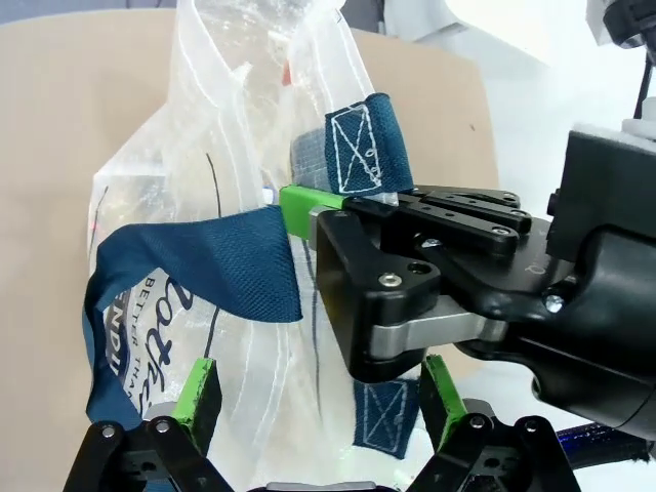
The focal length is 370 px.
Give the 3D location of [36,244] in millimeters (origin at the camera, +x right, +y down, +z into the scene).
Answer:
(-291, -21, 277)

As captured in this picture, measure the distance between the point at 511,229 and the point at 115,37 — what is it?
0.428 meters

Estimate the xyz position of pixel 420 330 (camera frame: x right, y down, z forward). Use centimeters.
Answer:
(1.8, 1.4, 7.8)

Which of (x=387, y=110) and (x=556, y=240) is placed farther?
(x=387, y=110)

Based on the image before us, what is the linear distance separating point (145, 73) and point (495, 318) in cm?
41.0

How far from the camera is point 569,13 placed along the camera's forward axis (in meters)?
0.770

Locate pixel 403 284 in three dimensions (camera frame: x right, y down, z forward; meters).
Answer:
(0.014, 0.004, 0.076)

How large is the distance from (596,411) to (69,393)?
1.367 feet

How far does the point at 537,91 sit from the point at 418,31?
2.188ft

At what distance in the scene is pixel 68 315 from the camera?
298mm

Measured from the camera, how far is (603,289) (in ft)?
0.218

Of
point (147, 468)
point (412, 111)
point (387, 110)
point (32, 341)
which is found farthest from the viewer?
point (412, 111)

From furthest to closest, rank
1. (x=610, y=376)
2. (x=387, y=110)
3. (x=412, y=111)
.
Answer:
(x=412, y=111) → (x=387, y=110) → (x=610, y=376)

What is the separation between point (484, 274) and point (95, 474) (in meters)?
0.111

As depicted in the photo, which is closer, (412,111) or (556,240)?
(556,240)

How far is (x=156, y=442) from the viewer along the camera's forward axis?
3.34 inches

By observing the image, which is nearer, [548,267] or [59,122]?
[548,267]

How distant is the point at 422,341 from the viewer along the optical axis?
0.079 m

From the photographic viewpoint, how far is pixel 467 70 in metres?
0.636

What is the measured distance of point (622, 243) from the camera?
0.210 feet

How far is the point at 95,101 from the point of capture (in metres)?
0.300

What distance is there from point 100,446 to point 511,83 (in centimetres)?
124.2

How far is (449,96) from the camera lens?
1.969 ft
